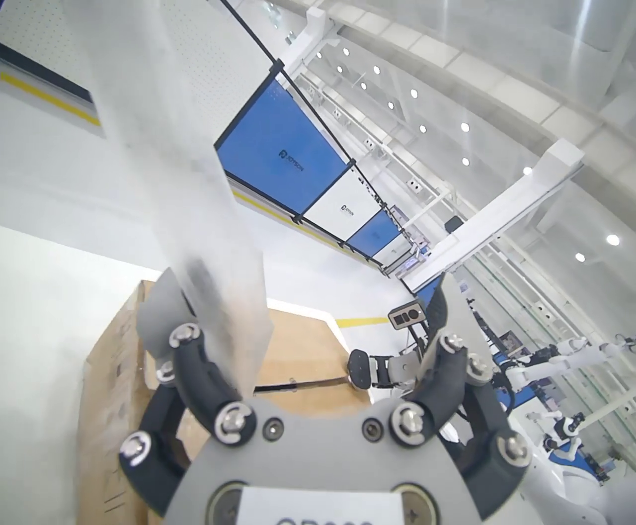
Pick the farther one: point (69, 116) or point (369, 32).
point (369, 32)
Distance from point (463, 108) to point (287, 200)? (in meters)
5.25
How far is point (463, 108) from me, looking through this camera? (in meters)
5.36
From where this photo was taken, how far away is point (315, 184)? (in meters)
3.02
